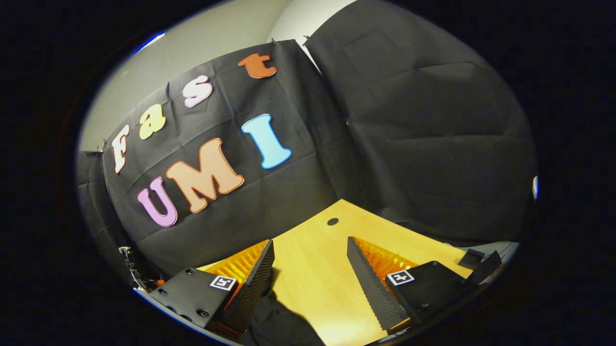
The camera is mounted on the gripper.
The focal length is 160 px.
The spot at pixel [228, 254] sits 30.1 in from the camera.
